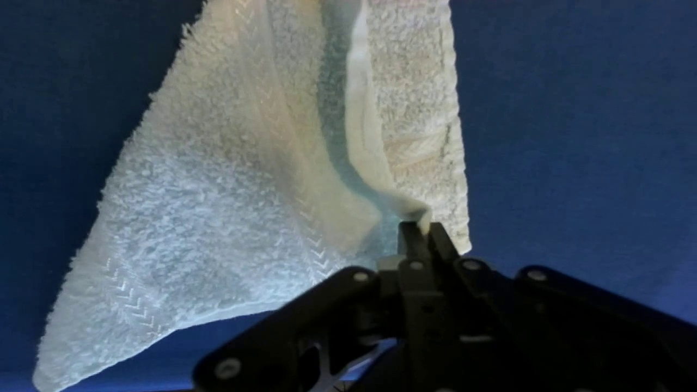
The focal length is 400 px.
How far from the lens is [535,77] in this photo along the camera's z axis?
0.647ft

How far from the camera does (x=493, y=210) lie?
215mm

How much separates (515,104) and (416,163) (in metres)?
0.058

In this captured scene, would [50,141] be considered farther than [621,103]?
No

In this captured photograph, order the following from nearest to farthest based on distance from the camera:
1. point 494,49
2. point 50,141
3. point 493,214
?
point 50,141 < point 494,49 < point 493,214

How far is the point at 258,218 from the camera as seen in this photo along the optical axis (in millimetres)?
188

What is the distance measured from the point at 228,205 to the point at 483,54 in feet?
0.458

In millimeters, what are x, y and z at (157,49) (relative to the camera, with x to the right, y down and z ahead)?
(-80, -61, 165)

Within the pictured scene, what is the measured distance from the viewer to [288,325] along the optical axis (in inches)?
3.86

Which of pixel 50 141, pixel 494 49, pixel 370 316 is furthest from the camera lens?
pixel 494 49

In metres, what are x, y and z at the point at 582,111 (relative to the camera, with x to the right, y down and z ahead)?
(0.119, -0.045, 0.206)

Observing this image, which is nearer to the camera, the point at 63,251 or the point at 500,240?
the point at 63,251

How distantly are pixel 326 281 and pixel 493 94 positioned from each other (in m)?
0.133

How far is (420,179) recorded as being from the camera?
7.86 inches

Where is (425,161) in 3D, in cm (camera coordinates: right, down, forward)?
(3.7, -1.8, 19.8)

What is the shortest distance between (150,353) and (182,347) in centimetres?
1.6

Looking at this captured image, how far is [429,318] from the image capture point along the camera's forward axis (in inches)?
3.71

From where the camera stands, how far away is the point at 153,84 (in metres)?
0.169

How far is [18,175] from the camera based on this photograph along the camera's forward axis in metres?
0.172

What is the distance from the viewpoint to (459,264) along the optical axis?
0.130 m

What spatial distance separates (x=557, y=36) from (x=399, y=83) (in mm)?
82

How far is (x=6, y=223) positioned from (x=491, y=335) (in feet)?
0.673
